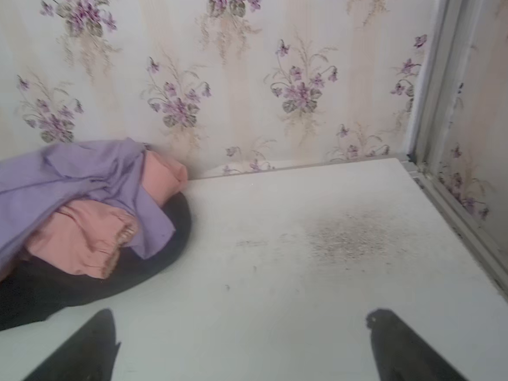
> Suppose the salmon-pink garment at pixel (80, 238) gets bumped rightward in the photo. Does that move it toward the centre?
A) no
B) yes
B) yes
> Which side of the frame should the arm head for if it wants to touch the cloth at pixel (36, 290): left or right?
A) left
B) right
A) left
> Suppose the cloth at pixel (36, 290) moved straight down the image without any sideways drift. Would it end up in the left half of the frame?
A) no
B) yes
B) yes
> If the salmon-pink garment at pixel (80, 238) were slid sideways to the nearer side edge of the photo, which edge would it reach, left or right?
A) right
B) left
B) left
